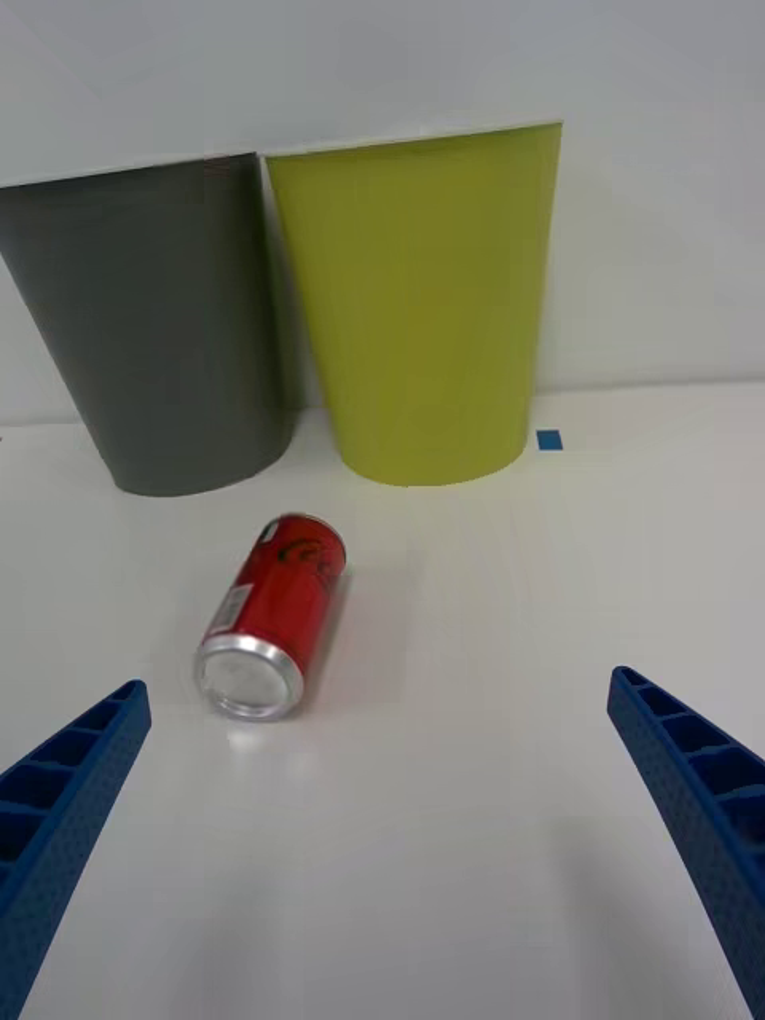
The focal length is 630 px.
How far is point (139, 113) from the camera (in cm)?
51.2
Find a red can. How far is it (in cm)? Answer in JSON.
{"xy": [274, 635], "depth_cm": 27.8}
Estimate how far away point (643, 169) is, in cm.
50.2
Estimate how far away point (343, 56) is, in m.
0.48
